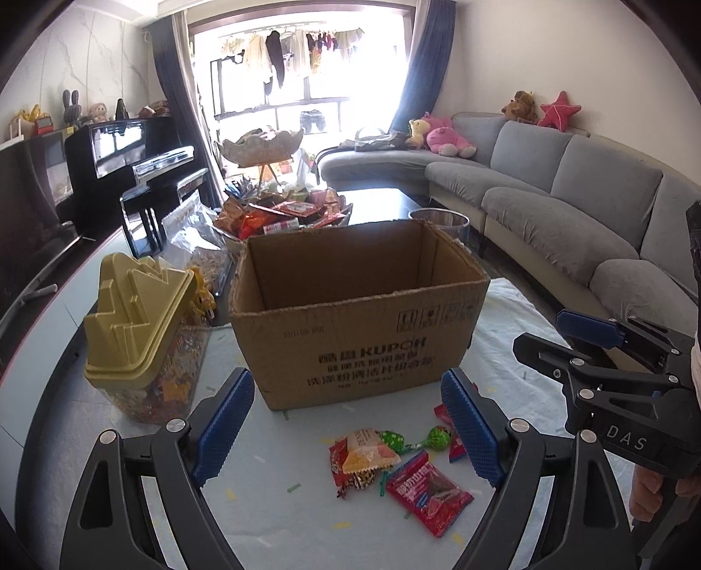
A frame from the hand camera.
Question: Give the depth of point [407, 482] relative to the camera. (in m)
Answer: roughly 0.201 metres

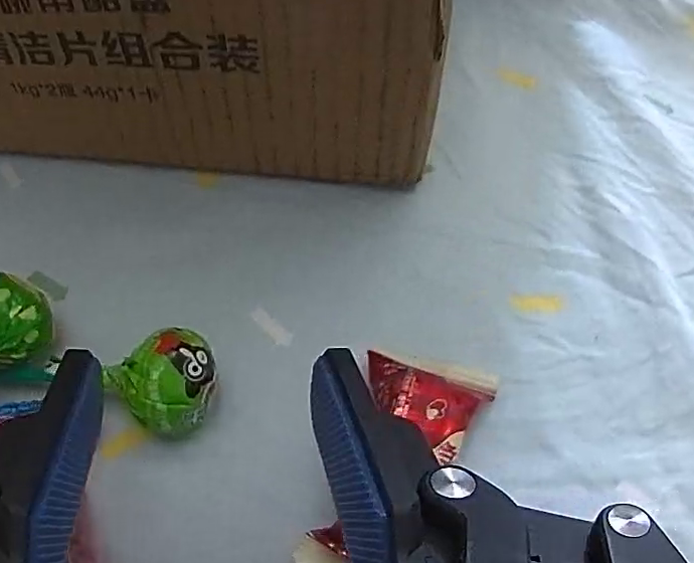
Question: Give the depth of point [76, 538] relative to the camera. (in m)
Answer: roughly 0.126 metres

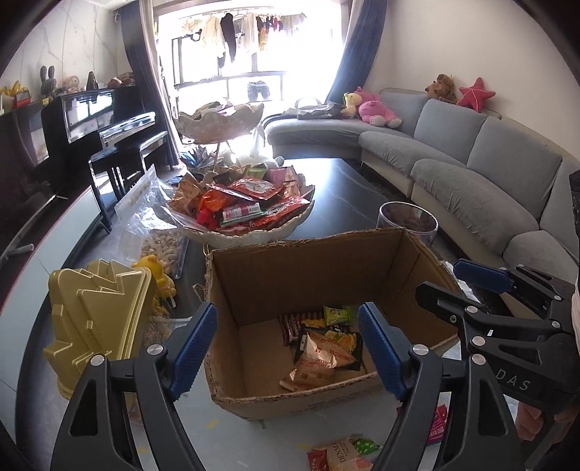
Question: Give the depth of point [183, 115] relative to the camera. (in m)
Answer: roughly 0.322 metres

